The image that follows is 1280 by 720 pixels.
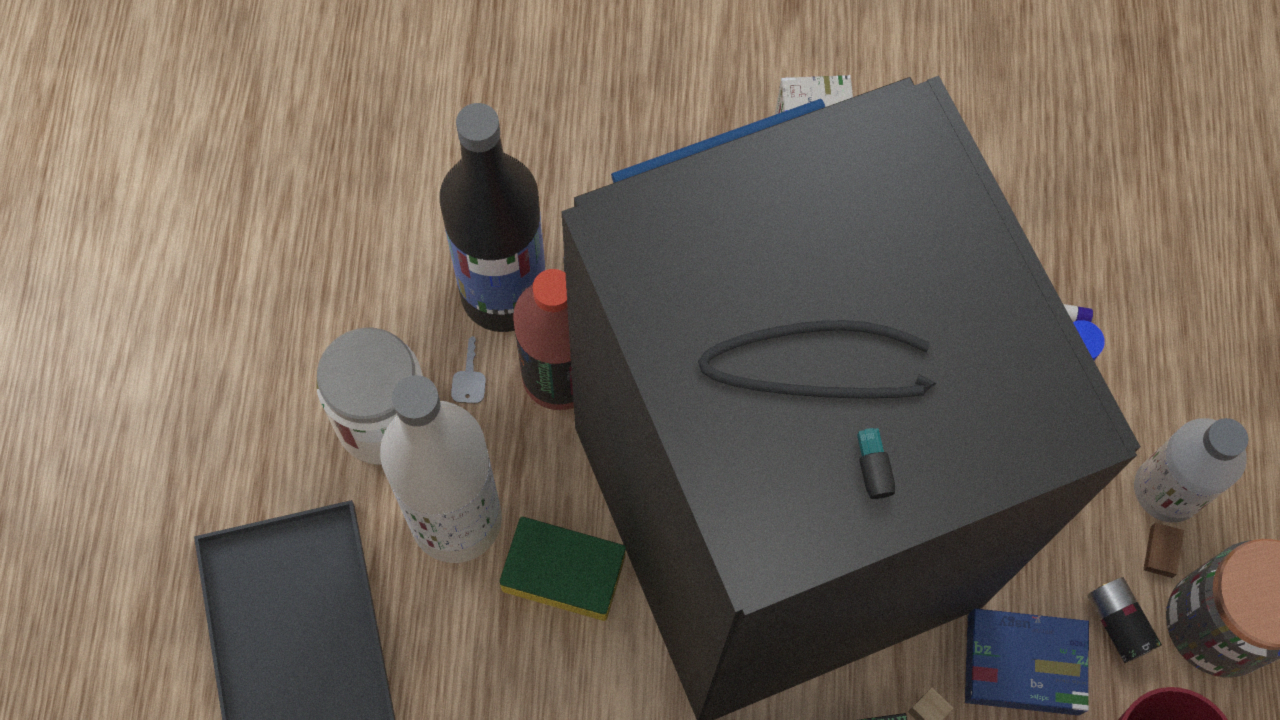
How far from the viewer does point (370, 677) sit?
128.4 cm

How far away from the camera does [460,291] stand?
136.2 centimetres

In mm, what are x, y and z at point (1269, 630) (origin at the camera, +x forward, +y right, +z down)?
(1194, 467, 201)

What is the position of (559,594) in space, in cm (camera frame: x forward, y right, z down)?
(128.2, -6.4, 18.7)

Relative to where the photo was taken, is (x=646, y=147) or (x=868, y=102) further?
(x=646, y=147)

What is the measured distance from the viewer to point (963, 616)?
4.308ft

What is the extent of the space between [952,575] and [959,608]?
0.635 feet

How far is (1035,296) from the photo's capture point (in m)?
0.962

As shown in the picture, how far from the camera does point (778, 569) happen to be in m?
0.900

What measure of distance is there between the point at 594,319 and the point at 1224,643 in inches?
22.48

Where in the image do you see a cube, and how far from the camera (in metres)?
(930, 707), 1.264 metres

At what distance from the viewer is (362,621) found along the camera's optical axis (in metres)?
1.300

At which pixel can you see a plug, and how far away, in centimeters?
(875, 465), 90.8 centimeters

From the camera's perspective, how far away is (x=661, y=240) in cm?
97.1

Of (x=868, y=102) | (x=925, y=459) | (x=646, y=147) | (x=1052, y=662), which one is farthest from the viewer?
(x=646, y=147)

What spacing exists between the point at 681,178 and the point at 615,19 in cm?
56.5

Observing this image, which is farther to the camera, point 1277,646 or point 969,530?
point 1277,646

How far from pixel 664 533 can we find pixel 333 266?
19.56 inches

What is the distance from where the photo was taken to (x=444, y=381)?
1.378 metres
